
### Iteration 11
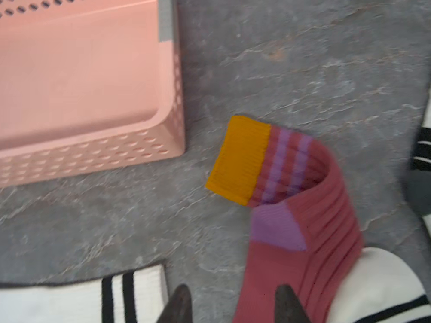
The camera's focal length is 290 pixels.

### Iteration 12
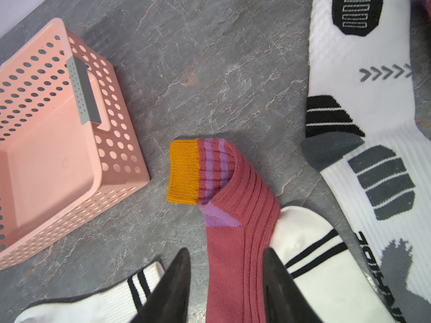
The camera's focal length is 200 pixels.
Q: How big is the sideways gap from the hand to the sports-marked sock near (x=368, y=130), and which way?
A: Right 131 mm.
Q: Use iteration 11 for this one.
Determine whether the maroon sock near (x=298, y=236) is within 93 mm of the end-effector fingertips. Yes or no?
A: No.
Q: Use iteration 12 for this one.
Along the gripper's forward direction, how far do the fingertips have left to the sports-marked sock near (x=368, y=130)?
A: 107 mm.
